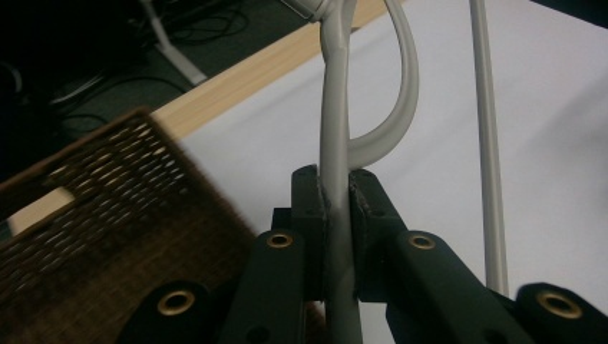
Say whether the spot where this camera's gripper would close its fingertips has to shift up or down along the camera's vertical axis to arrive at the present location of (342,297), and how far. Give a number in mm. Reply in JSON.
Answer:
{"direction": "down", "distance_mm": 25}

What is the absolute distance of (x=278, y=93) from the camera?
43.4cm

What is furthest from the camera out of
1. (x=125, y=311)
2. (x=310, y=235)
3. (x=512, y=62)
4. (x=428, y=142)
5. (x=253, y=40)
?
(x=253, y=40)

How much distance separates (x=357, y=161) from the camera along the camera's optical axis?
0.360 ft

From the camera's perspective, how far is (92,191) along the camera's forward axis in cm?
28.3

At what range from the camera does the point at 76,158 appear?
0.840 ft

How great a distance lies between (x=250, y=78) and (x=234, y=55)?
1.281m

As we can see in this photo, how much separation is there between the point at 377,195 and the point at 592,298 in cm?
31.9

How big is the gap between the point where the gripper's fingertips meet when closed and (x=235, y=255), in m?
0.228

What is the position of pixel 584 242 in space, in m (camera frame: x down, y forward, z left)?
(0.069, 0.302, -0.273)

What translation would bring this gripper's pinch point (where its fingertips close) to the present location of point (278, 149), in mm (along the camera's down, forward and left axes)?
(-35, 269, 41)

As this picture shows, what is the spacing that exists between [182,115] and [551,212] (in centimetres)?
47.1

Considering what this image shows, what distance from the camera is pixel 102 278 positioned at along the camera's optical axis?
307mm

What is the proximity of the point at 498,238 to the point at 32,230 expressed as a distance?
432mm

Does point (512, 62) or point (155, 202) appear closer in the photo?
point (155, 202)

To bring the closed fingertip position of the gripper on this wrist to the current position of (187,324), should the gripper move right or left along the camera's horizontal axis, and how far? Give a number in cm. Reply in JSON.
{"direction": "left", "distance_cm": 2.9}

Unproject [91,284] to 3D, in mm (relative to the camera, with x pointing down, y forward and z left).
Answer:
(111, 305, 211)

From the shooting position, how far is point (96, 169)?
0.902 feet

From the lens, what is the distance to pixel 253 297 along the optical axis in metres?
0.056

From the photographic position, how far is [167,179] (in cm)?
33.6

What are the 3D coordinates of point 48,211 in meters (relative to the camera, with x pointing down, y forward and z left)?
(0.044, 0.348, 0.289)

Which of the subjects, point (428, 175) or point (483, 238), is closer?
point (483, 238)

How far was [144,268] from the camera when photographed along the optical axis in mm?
311

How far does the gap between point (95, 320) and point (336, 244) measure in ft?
1.016

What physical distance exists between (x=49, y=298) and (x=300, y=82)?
0.377 meters

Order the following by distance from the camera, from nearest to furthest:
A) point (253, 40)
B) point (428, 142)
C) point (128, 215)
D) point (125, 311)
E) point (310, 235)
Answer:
point (310, 235) → point (125, 311) → point (128, 215) → point (428, 142) → point (253, 40)

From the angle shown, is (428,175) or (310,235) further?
(428,175)
